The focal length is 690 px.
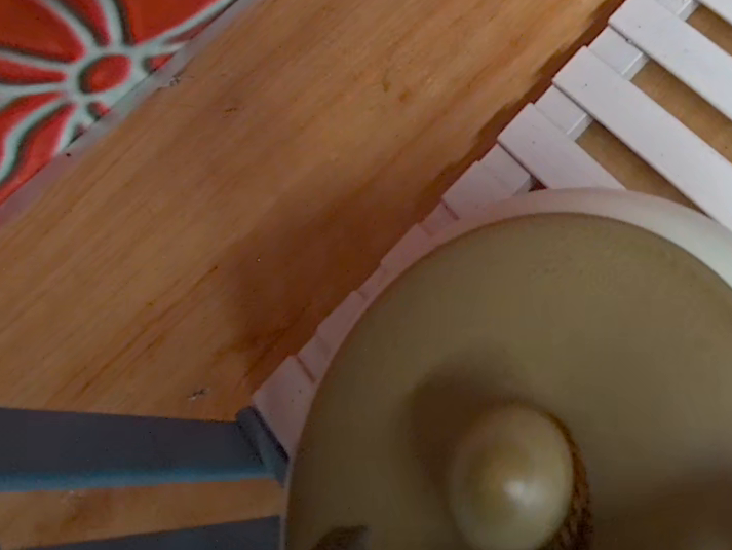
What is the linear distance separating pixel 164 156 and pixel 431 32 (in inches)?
5.17

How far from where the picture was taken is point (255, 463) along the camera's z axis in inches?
10.50

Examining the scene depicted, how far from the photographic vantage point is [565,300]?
0.393ft

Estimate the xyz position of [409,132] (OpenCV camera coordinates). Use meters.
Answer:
(0.020, -0.057, 0.301)

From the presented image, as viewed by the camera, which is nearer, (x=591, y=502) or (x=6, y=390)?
(x=591, y=502)

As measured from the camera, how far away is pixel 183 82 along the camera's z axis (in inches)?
14.18

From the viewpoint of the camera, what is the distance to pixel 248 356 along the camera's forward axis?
30.8 cm

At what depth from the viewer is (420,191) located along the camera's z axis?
11.47 inches

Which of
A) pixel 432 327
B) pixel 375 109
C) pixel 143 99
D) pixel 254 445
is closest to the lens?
pixel 432 327

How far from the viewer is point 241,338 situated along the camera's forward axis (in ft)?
1.02

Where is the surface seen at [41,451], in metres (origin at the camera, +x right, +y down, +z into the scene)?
(-0.070, 0.036, 0.203)

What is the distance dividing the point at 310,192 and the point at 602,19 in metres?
0.14

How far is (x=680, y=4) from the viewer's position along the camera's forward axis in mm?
243

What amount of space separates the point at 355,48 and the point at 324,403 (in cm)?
21.7

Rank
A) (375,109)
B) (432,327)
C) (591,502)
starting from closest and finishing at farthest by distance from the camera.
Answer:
(591,502) < (432,327) < (375,109)

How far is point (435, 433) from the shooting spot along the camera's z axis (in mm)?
125

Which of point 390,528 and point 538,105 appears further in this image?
point 538,105

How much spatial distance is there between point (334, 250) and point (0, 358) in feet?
0.49

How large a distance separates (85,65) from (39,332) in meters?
0.11

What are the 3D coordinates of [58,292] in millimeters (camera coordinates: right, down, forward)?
(-121, 3, 358)

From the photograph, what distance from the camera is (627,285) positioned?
0.12 meters

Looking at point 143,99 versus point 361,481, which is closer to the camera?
point 361,481
